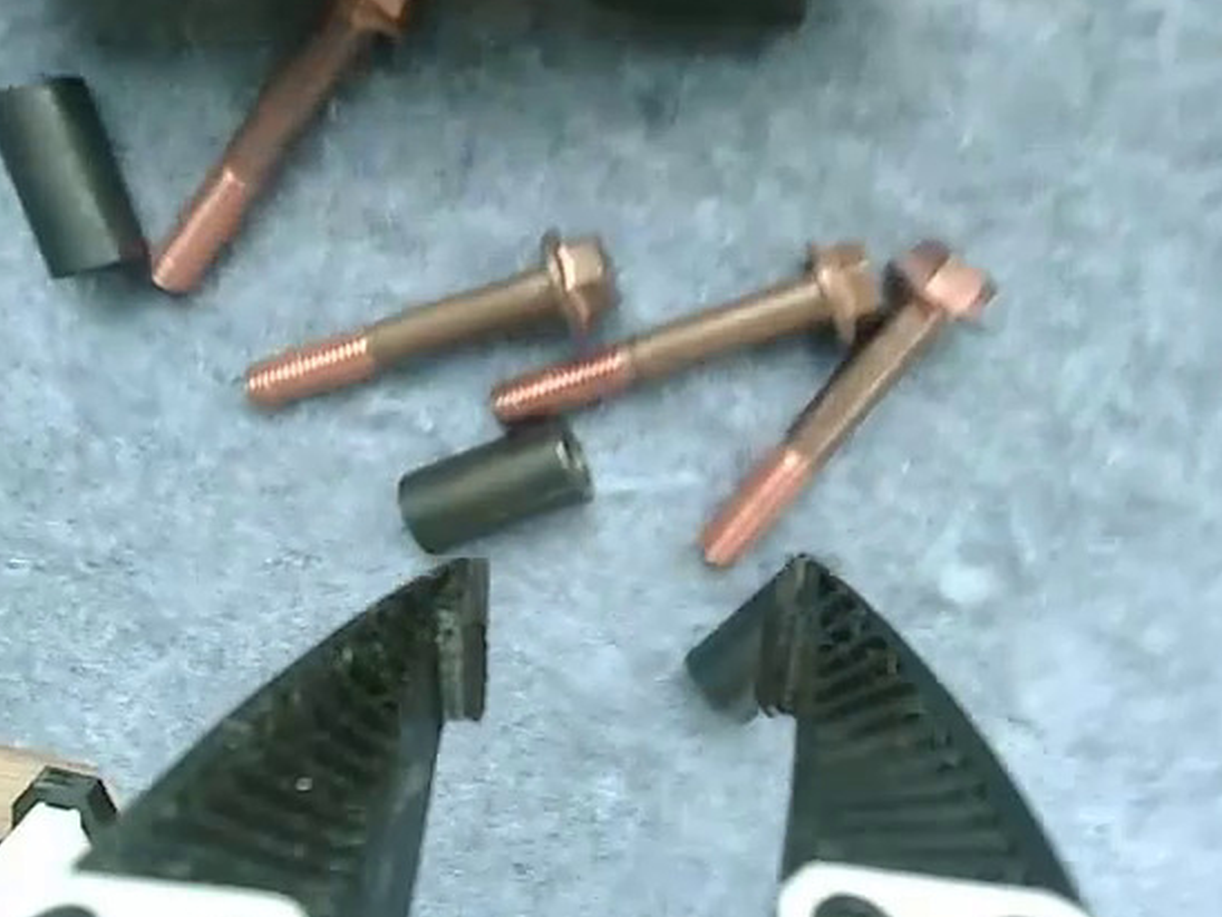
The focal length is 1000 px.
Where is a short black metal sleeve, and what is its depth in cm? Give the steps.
Position in the image: (527, 474)
Opposite edges: (480, 447), (507, 525)
Apparent size = sqrt((507 - 480)^2 + (525 - 447)^2) = 83 px
Actual size: about 1.6 cm
Distance = focal length * actual size / apparent size = 1000 * 1.6 / 83 = 19.3 cm
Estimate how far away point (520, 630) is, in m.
0.210
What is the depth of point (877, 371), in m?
0.180
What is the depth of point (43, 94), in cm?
17.5
